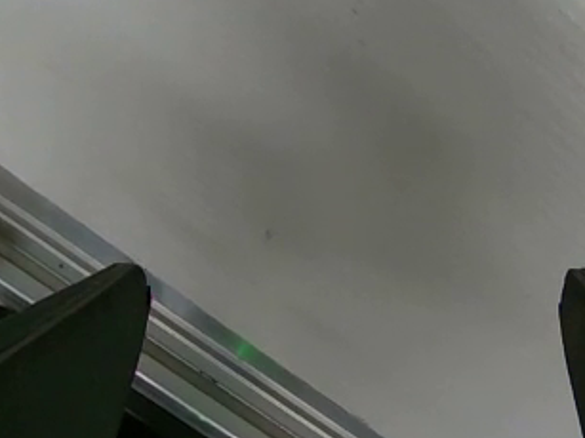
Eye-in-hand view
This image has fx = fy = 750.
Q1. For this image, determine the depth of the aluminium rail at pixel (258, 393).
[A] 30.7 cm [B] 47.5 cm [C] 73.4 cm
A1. [A]

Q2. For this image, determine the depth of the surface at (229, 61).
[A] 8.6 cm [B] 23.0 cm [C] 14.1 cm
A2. [B]

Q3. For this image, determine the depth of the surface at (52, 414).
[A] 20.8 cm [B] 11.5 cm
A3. [B]

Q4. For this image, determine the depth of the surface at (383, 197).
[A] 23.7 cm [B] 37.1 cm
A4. [A]

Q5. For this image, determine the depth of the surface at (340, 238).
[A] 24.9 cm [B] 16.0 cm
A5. [A]

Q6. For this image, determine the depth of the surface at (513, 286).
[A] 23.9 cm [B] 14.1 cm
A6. [A]

